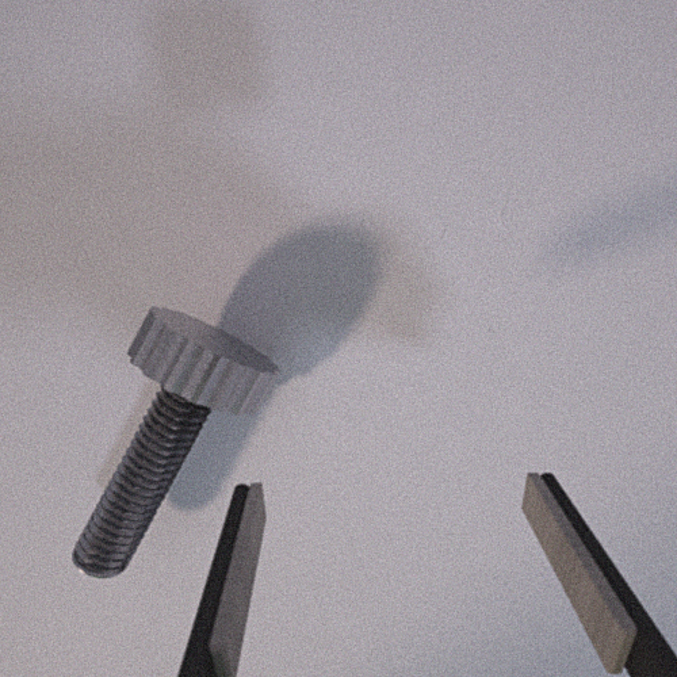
the spot at pixel column 324, row 580 distance from lens: 16.4 centimetres.
the bolt at column 169, row 427 range from camera: 14.9 centimetres.
farther from viewpoint the spot at pixel column 205, row 197 vs the spot at pixel column 367, row 497: The spot at pixel column 205, row 197.
the bolt at column 169, row 427 to the spot at pixel column 324, row 580 straight line: 8.0 centimetres.
deeper object, the spot at pixel column 498, row 314 vs the spot at pixel column 22, row 513: The spot at pixel column 22, row 513.
the spot at pixel column 463, row 102 distance from viewpoint: 16.6 centimetres.
